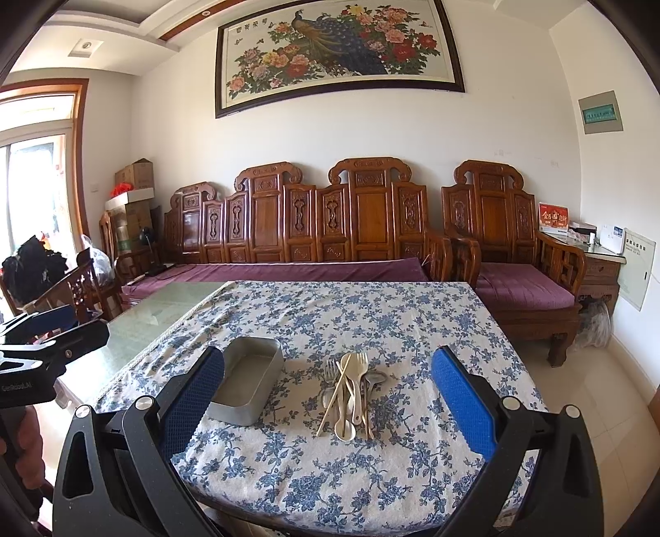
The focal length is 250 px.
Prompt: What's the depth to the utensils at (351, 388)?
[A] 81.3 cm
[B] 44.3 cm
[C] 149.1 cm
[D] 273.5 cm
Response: [B]

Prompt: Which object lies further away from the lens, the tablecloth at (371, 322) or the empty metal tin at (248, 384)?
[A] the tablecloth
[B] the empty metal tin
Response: [A]

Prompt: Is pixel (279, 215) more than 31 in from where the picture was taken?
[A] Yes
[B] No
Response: [A]

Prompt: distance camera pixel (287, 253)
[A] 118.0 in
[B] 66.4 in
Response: [B]

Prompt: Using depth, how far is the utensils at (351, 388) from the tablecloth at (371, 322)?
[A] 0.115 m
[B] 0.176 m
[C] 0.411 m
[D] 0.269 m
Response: [D]

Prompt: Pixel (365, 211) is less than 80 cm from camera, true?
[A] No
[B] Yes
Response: [A]

